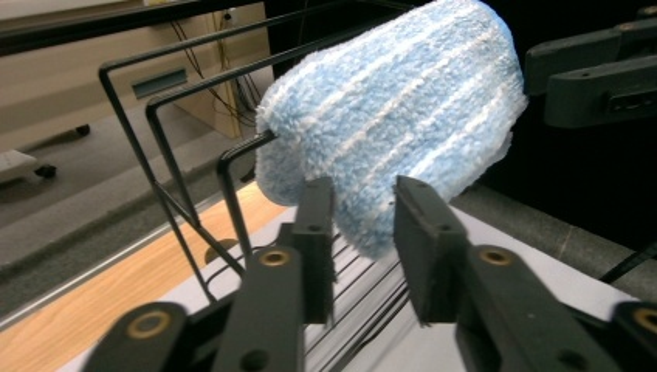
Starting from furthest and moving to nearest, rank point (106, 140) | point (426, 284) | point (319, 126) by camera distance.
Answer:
1. point (106, 140)
2. point (319, 126)
3. point (426, 284)

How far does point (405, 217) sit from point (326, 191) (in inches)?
0.92

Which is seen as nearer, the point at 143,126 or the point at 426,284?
the point at 426,284

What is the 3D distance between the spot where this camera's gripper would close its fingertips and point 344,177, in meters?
0.025

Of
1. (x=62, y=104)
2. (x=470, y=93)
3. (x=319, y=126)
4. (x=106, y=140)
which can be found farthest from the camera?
(x=106, y=140)

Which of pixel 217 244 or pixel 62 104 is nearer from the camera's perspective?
pixel 217 244

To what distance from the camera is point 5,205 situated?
1.312 meters

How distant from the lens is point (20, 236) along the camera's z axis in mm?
1203

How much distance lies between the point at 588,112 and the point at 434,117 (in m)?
0.066

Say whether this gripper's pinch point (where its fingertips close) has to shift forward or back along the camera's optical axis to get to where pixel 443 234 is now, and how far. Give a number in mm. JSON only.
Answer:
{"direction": "back", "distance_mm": 40}

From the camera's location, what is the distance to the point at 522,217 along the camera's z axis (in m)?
1.333

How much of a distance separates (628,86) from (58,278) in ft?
4.654

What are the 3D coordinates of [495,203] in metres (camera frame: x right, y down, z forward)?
(0.693, 0.073, 1.399)

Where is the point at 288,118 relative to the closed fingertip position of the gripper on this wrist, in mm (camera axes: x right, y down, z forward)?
(-25, -34, 20)

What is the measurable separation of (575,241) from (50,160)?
2237mm

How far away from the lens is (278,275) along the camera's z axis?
6.4 cm

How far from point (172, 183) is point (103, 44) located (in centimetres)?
56.7

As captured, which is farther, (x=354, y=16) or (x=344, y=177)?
(x=354, y=16)

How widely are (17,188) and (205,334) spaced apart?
1834 mm

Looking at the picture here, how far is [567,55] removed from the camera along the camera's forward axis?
166mm

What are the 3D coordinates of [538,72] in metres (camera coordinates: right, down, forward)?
(0.107, -0.058, 0.170)

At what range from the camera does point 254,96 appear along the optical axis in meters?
1.844

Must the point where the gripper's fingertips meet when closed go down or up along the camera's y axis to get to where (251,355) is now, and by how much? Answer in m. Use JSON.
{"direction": "down", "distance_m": 0.017}

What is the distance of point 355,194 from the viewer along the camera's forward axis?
0.135 metres

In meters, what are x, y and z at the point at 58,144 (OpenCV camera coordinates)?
(-1.319, -0.202, 1.624)

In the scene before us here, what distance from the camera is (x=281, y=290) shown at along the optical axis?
6.0cm

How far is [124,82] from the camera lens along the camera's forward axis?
3.966 feet
